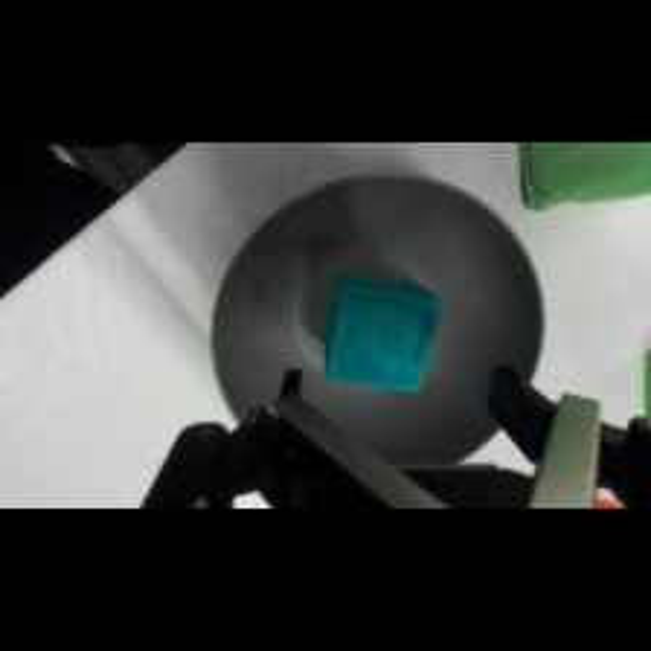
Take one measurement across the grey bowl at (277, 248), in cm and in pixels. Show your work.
Physical size: about 16.8 cm
Edges: (231, 267), (535, 357)
Size in pixels = sqrt((535 - 231)^2 + (357 - 267)^2) = 317 px
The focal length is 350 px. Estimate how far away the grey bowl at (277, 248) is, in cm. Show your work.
Depth = focal length * physical size / size in pixels = 350 * 16.8 / 317 = 18.5 cm
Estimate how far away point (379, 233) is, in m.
0.220
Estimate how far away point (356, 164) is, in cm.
21.3
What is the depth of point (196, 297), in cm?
23.7
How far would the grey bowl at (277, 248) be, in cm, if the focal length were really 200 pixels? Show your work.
Depth = focal length * physical size / size in pixels = 200 * 16.8 / 317 = 10.6 cm
